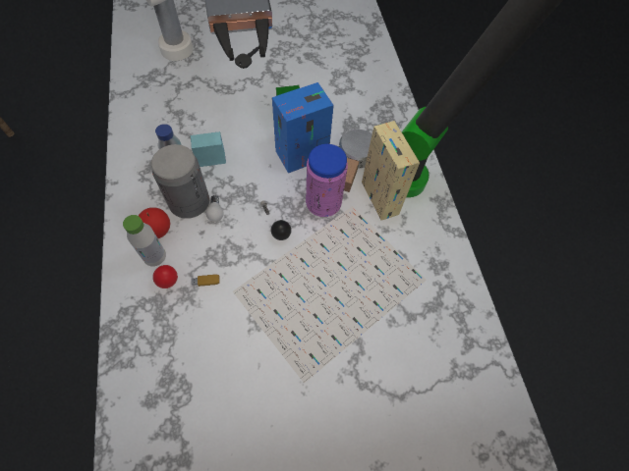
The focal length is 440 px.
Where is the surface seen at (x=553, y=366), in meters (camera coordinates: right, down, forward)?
(0.799, 0.438, 1.479)

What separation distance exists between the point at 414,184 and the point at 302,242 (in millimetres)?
256

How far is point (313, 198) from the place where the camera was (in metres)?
0.843

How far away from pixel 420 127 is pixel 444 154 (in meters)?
1.186

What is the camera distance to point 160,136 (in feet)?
2.665

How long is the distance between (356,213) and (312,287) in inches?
7.31

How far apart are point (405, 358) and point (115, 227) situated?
0.602 m

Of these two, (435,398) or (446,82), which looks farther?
(435,398)

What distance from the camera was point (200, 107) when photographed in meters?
1.020

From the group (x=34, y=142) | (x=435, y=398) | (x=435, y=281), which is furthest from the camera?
(x=34, y=142)

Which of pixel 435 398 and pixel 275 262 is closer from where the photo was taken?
pixel 435 398

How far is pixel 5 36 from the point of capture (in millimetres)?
2134

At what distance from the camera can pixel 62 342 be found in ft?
4.798

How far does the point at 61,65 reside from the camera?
6.748 ft

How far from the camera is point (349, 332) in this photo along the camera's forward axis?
0.785m

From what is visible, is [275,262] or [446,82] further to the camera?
[275,262]

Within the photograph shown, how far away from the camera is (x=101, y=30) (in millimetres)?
2175

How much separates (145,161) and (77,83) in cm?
138.4

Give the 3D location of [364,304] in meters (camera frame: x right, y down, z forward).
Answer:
(0.091, 0.127, 0.810)

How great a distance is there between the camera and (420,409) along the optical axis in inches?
28.68

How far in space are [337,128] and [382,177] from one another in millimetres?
245

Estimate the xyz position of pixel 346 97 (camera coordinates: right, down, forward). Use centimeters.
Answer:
(7.6, -32.7, 105.0)

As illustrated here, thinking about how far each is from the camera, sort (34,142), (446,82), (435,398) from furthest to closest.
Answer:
(34,142) > (435,398) > (446,82)
